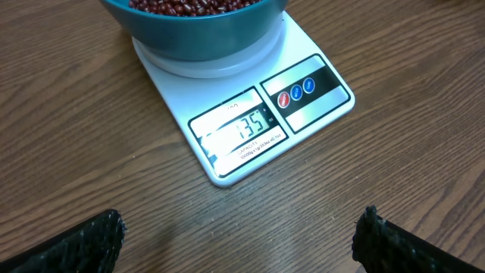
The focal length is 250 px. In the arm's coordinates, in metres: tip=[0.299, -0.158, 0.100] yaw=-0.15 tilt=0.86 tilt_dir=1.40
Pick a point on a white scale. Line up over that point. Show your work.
White scale: at (253, 99)
Going straight down, the gripper lands at: (238, 233)
Offset right in the image ≈ 0.012 m
Offset up in the image ≈ 0.108 m
Image right, in the arm's axes = (cos(yaw), sin(yaw)) = (cos(-0.15), sin(-0.15)) = (0.989, -0.149)
Image up, in the arm's axes = (-sin(yaw), cos(yaw)) = (0.149, 0.989)
Move = offset right * image right + offset up * image up = 0.012 * (0.989, -0.149) + 0.108 * (0.149, 0.989) = (0.028, 0.105) m
Goal = tip + move = (0.299, -0.158) + (0.028, 0.105) = (0.327, -0.053) m
Distance to move = sqrt(0.028^2 + 0.105^2) = 0.109 m
Lined up before the move (within 0.02 m)? 0.109 >= 0.02, so no
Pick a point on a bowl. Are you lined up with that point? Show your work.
Bowl: at (201, 38)
Going straight down, the gripper lands at: (238, 233)
Offset right in the image ≈ -0.026 m
Offset up in the image ≈ 0.114 m
Image right, in the arm's axes = (cos(yaw), sin(yaw)) = (cos(-0.15), sin(-0.15)) = (0.989, -0.149)
Image up, in the arm's axes = (-sin(yaw), cos(yaw)) = (0.149, 0.989)
Move = offset right * image right + offset up * image up = -0.026 * (0.989, -0.149) + 0.114 * (0.149, 0.989) = (-0.009, 0.117) m
Goal = tip + move = (0.299, -0.158) + (-0.009, 0.117) = (0.290, -0.041) m
Distance to move = sqrt((-0.009)^2 + 0.117^2) = 0.117 m
Lined up (within 0.02 m)? 0.117 >= 0.02, so no
